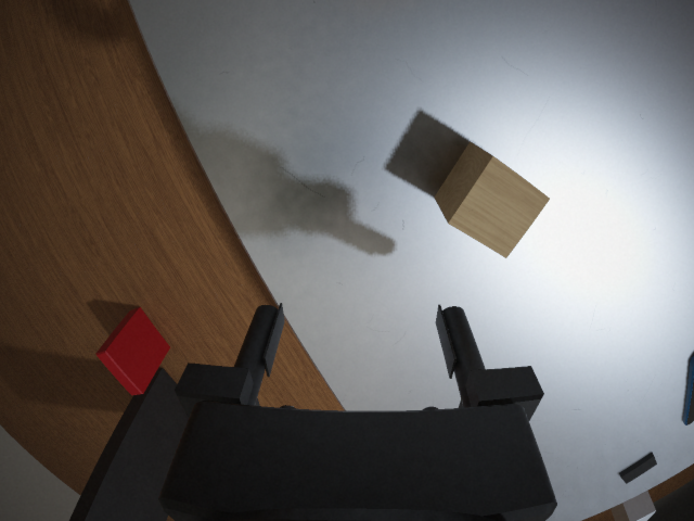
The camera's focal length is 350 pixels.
Q1. How far does the tile at pixel (638,468) sit from the block at pixel (489,201)? Tell me briefly.
A1. Estimated: 0.445 meters.

Q2. Looking at this photo, what's the depth of the surface at (178,113)? Tell me briefly.
A2. About 0.131 meters.

Q3. Quick one: depth of the surface at (517,300)? Tell me briefly.
A3. Roughly 0.168 meters.

Q4. By how much does the camera's distance to the tile at pixel (638,468) exceed its distance to the block at pixel (489,201)? Answer in a sentence.
A4. The tile at pixel (638,468) is 0.159 meters farther back.

Q5. i need the depth for the surface at (354,3)
Answer in a sentence.
A5. Its depth is about 0.109 meters.

